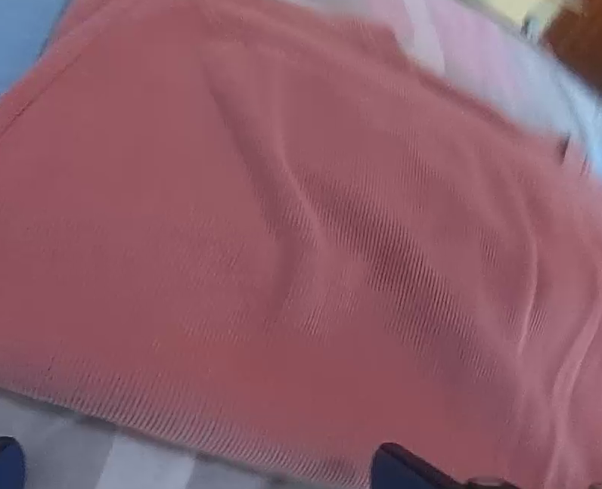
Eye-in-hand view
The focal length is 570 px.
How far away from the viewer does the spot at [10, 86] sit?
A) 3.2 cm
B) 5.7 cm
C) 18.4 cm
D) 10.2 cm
C
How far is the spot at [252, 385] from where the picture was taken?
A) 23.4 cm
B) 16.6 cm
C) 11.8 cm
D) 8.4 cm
B
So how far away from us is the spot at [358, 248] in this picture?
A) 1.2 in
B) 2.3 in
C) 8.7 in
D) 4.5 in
C
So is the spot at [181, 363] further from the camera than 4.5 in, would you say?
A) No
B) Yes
B
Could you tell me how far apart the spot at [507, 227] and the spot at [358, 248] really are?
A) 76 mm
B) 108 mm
B
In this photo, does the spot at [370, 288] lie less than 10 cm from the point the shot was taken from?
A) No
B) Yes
A
